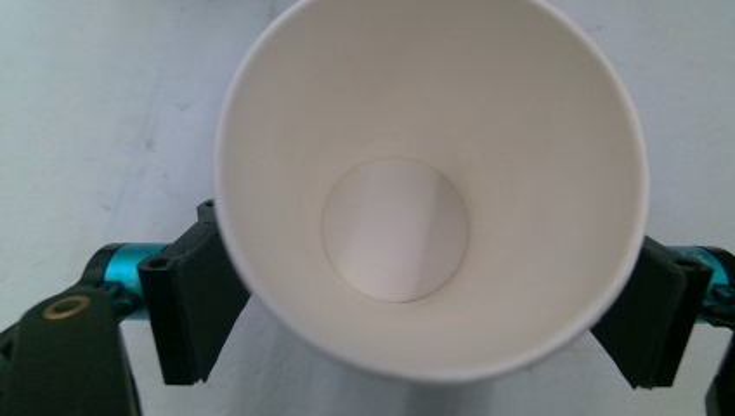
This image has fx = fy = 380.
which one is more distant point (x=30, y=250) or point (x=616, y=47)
Point (x=616, y=47) lies farther out.
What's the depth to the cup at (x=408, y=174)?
Approximately 5.7 inches.
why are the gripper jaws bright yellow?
They aren't, they're black.
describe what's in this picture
An empty white paper cup seen from above, between the black jaws of a gripper with teal parts, over a pale grey-white surface.
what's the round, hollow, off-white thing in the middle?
a paper cup
